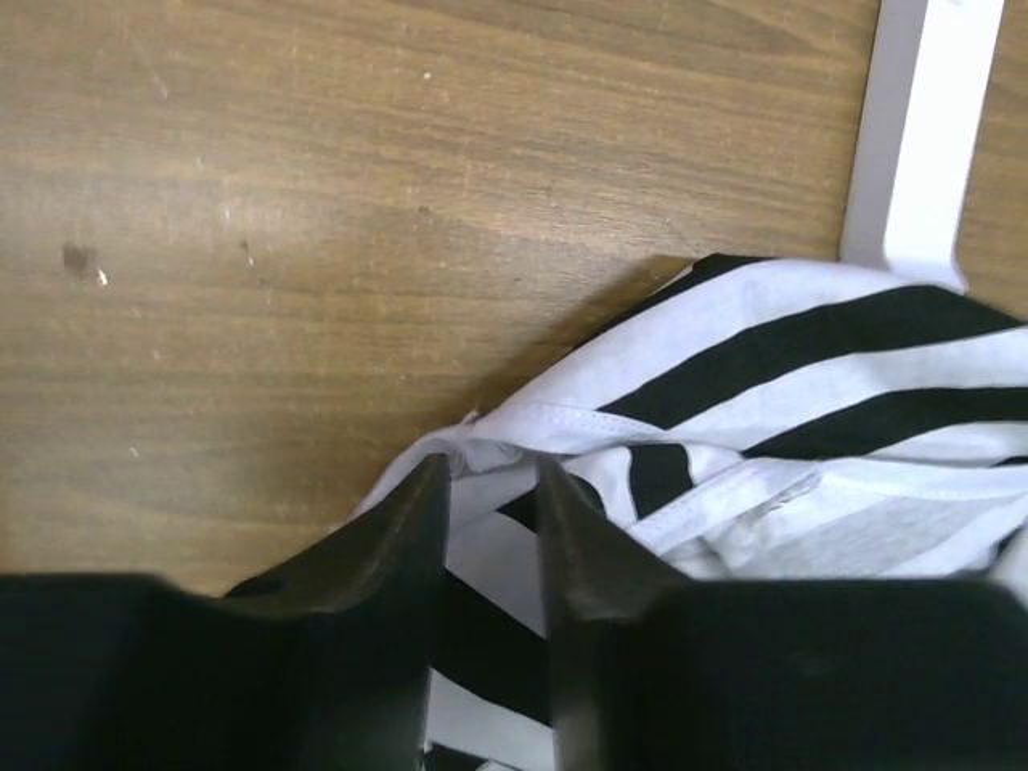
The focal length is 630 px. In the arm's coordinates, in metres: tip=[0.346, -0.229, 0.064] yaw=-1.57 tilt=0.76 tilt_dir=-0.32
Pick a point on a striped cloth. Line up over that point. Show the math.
Striped cloth: pixel (779, 418)
Spot straight below the gripper: (477, 456)
Error right in the picture ≈ 0.098 m
Error up in the picture ≈ 0.003 m
Picture right, in the arm's axes = (cos(yaw), sin(yaw)) = (cos(-1.57), sin(-1.57)) = (0.001, -1.000)
Picture up, in the arm's axes = (-sin(yaw), cos(yaw)) = (1.000, 0.001)
Move = error right · picture right + error up · picture up = 0.098 · (0.001, -1.000) + 0.003 · (1.000, 0.001) = (0.003, -0.098) m
New position = tip + move = (0.346, -0.229) + (0.003, -0.098) = (0.349, -0.327) m
Length of the move = √(0.003² + (-0.098)²) = 0.098 m
Already lined up (within 0.02 m)? 0.098 ≥ 0.02, so no
